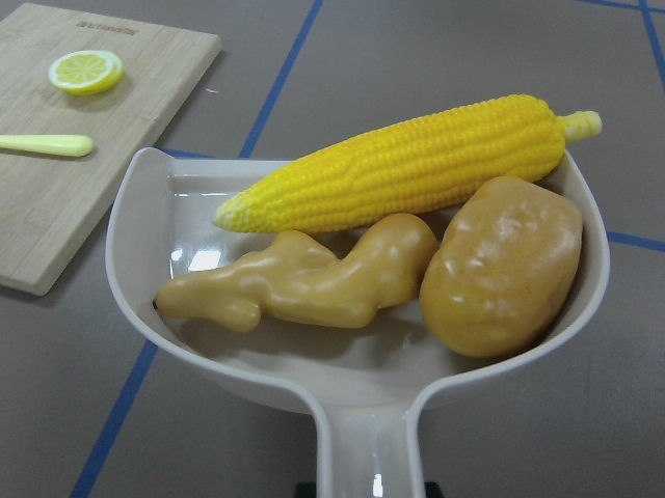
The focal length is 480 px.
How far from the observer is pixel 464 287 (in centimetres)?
17.9

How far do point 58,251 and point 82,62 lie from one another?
0.675 ft

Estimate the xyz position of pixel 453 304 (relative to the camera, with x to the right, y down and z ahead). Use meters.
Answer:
(0.045, 0.020, 0.181)

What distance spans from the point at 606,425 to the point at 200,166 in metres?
0.285

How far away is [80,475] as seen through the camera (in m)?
0.276

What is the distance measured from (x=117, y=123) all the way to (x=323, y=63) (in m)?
0.217

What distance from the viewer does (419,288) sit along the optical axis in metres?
0.202

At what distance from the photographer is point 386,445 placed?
138mm

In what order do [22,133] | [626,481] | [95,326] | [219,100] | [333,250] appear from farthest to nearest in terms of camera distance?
[219,100]
[22,133]
[95,326]
[626,481]
[333,250]

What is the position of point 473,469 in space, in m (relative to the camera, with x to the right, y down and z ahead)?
(0.082, 0.127, 0.281)

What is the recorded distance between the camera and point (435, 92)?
19.09 inches

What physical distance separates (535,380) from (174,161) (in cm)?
25.8

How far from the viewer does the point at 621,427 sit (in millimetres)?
296

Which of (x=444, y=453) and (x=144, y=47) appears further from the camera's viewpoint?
(x=144, y=47)

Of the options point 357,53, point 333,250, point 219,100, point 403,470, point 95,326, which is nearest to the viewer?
point 403,470

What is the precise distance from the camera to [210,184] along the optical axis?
24.8 cm

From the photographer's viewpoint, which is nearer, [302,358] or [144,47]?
[302,358]

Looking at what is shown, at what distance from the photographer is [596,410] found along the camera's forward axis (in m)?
0.302

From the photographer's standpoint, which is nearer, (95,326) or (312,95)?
(95,326)

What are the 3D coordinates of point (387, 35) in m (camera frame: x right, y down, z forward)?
(0.061, -0.243, 0.542)

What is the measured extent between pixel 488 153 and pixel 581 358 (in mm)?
186

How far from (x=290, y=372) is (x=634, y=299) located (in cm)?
27.9

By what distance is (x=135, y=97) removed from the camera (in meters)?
0.448
